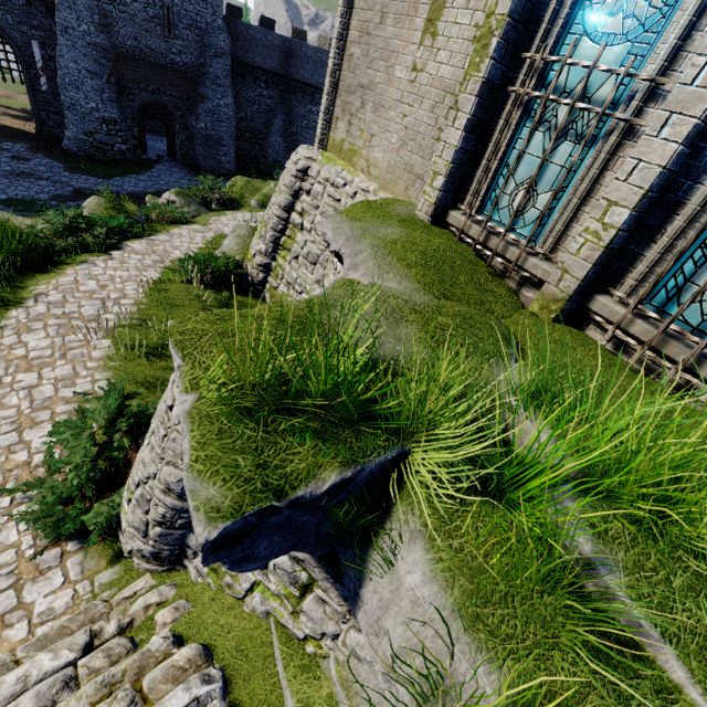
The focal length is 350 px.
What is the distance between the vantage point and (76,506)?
5250 mm

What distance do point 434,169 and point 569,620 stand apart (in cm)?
665

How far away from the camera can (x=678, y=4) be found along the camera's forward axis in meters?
4.05

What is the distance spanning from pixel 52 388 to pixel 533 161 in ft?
31.7

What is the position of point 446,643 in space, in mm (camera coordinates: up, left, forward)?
(-1710, -550, 2084)

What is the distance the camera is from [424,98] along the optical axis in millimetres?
6922

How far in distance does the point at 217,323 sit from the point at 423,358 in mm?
1984

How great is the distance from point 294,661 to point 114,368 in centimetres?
673

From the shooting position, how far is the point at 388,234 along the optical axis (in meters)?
5.96

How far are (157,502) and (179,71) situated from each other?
33700 millimetres

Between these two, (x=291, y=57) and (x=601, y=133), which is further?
(x=291, y=57)

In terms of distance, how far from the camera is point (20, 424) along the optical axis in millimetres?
6324

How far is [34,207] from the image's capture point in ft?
58.1

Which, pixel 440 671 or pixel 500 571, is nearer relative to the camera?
pixel 440 671

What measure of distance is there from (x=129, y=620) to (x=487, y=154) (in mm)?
8498

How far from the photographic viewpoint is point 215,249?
13.0 meters

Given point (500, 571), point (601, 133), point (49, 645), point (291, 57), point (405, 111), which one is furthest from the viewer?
point (291, 57)

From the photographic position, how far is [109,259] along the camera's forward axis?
11.3 meters

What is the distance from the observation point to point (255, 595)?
4.00 metres

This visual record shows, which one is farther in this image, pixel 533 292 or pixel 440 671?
pixel 533 292

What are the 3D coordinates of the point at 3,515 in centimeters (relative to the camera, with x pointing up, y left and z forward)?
(-234, 505, 511)

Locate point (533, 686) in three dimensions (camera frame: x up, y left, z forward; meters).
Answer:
(-1.63, -0.88, 1.73)

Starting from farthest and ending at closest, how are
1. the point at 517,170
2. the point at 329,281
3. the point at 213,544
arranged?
the point at 329,281, the point at 517,170, the point at 213,544
